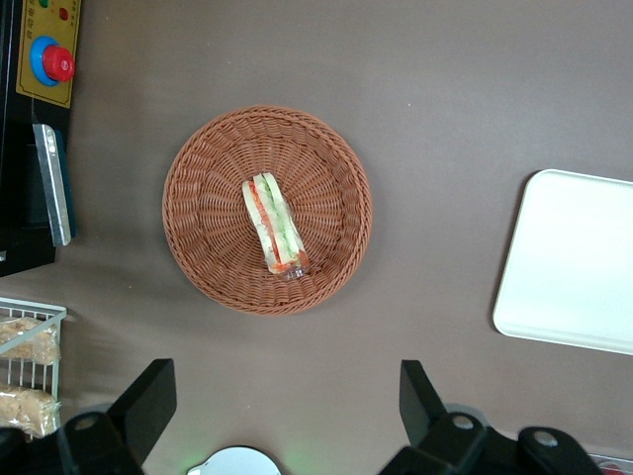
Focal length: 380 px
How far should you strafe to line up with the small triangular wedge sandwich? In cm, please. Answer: Left by 4.4 cm.
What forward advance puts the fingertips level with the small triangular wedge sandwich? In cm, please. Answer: About 34.0 cm.
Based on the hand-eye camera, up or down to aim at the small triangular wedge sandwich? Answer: Up.
